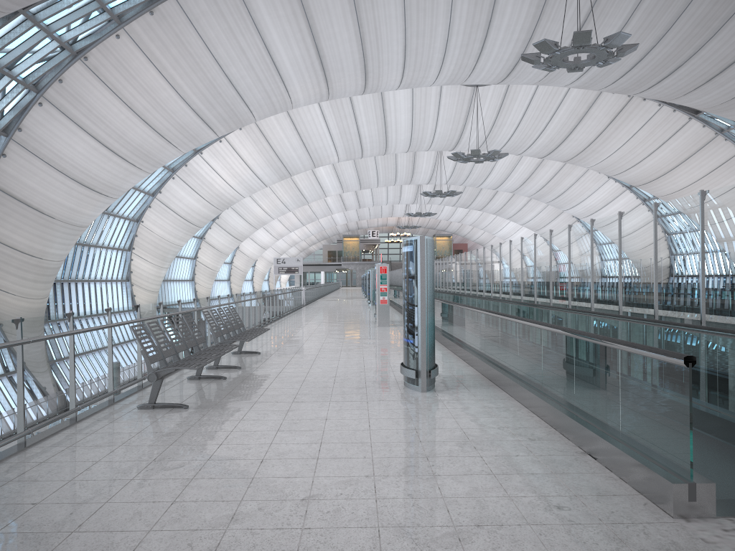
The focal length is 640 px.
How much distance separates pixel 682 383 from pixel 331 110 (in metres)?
41.9

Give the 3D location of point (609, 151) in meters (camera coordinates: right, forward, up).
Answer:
(18.18, 47.91, 9.37)

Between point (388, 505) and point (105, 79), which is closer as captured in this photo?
point (388, 505)

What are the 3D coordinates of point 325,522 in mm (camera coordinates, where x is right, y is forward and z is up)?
(-235, 3565, -1385)

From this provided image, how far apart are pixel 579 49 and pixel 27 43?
19.3 meters

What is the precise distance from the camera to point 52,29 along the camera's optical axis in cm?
2253

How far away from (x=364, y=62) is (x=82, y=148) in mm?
13257

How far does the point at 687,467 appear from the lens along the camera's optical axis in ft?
11.9

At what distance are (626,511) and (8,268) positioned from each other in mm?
31498

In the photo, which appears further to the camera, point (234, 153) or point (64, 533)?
point (234, 153)

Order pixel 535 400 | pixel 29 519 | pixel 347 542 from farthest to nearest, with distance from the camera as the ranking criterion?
pixel 535 400, pixel 29 519, pixel 347 542

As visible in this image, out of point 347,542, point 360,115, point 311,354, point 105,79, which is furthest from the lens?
point 360,115

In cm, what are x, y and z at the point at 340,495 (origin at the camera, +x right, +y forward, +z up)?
(-17, 401, -139)

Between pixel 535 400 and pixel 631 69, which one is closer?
pixel 535 400

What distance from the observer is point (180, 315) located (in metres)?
10.1

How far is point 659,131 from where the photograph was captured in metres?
44.9

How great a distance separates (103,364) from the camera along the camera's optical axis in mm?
7090

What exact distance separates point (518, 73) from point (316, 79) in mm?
10555

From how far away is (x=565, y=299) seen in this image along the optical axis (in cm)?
1033

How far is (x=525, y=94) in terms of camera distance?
43.3 meters

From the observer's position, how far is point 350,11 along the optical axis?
26.4 metres

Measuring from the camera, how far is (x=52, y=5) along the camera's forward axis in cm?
2161

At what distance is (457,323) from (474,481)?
767 cm
